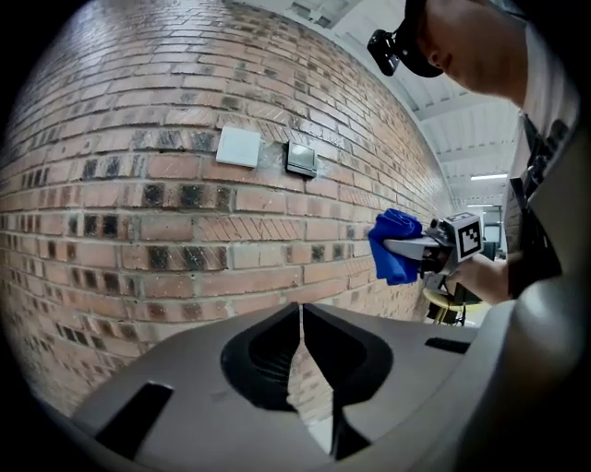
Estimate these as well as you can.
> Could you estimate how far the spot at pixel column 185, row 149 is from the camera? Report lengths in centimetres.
21.4 centimetres
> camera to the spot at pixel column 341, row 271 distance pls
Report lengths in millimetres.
437 millimetres
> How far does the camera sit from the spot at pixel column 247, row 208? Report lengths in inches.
11.4 inches
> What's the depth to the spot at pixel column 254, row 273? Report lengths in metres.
0.301 metres
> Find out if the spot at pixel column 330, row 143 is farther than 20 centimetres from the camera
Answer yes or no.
Yes
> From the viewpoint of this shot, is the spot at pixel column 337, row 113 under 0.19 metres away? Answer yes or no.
No
